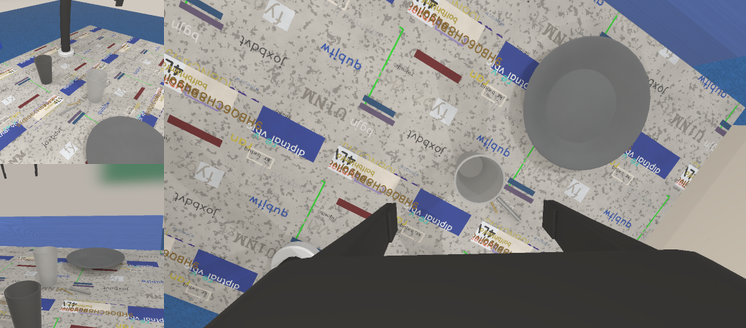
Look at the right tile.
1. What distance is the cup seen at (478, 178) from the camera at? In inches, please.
Roughly 17.8 in from the viewpoint.
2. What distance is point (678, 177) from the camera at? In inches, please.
Roughly 19.6 in from the viewpoint.
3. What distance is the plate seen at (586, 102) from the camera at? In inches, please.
Roughly 17.8 in from the viewpoint.
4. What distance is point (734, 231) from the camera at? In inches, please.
Roughly 18.7 in from the viewpoint.
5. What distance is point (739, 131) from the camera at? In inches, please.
Roughly 21.7 in from the viewpoint.
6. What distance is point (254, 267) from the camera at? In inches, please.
Roughly 18.8 in from the viewpoint.
